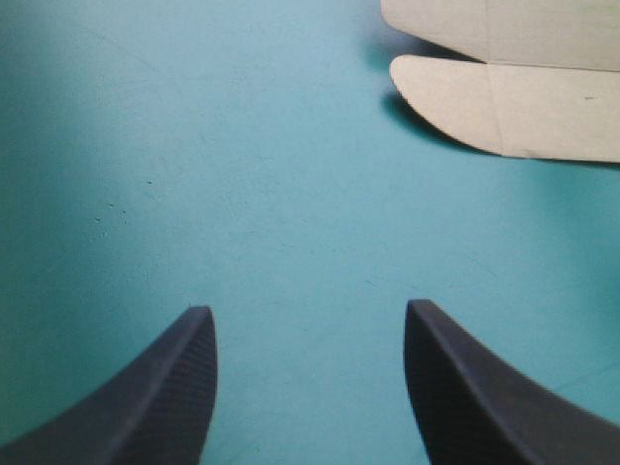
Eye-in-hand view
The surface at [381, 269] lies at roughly thirty-one centimetres from the camera.
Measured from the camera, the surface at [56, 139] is thirty-four centimetres away.
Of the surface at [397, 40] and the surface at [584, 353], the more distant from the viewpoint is the surface at [397, 40].
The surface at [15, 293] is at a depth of twenty-eight centimetres.
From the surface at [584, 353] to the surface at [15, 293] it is thirty-three centimetres.
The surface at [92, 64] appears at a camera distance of thirty-nine centimetres.
